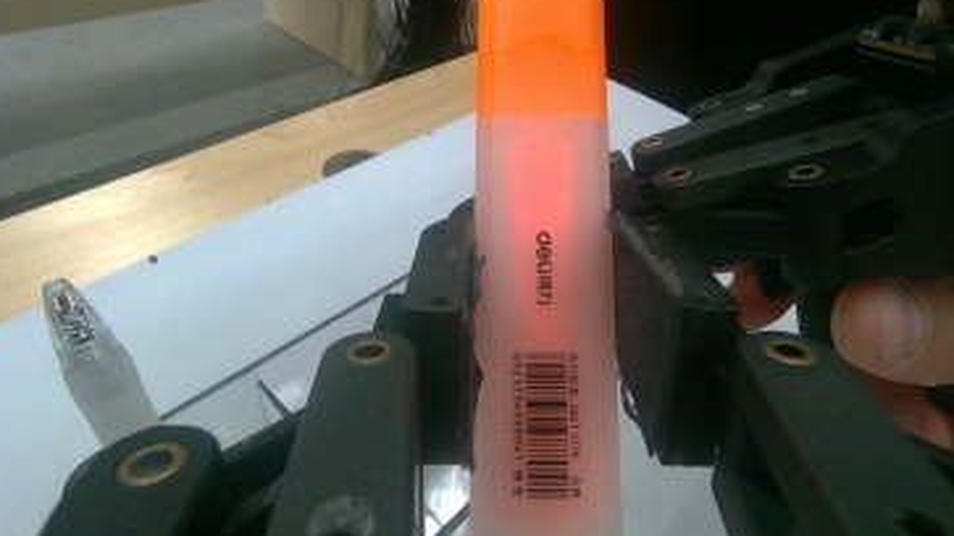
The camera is 22.2 centimetres above the tabletop.
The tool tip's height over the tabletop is 14.8 centimetres.
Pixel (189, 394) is 0.0 centimetres above the tabletop.
